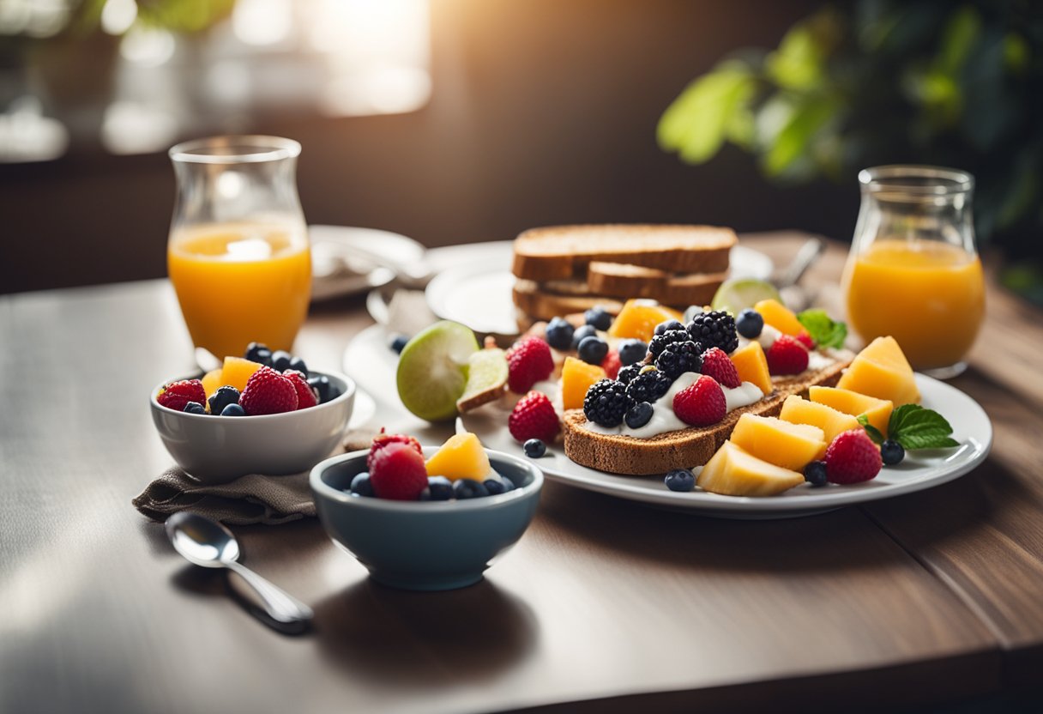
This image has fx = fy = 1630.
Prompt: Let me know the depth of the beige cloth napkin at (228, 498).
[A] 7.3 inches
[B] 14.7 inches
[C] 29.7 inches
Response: C

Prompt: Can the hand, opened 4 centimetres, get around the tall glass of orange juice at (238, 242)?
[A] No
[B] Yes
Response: A

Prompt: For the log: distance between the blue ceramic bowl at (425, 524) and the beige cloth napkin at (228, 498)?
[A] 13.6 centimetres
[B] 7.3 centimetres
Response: A

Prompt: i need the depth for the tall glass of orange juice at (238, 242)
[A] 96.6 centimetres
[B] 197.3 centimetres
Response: A

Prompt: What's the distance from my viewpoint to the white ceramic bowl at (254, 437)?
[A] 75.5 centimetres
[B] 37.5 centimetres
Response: A

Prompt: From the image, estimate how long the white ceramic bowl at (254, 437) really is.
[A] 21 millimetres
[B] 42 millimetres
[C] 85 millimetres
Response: C

